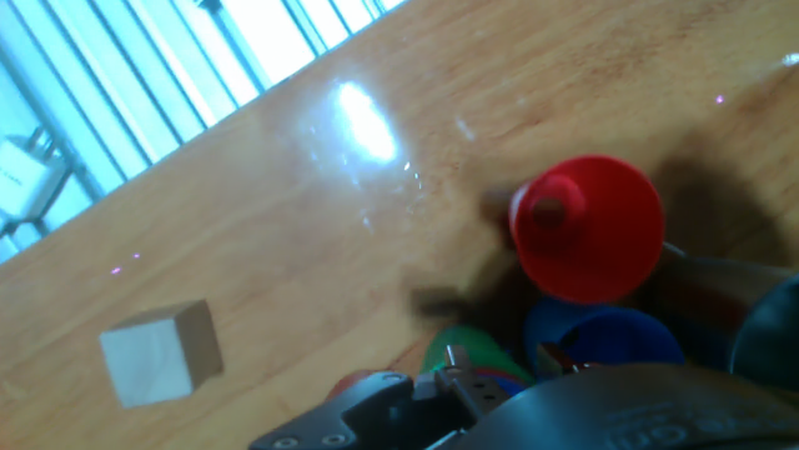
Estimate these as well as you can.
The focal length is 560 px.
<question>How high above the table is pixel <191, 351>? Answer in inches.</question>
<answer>1.5 in.</answer>
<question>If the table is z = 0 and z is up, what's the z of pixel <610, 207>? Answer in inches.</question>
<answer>1.5 in.</answer>
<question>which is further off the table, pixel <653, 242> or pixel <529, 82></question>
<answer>Pixel <653, 242>.</answer>
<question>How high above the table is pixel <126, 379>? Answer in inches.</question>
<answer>2.0 in.</answer>
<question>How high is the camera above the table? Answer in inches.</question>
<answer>15.1 in.</answer>
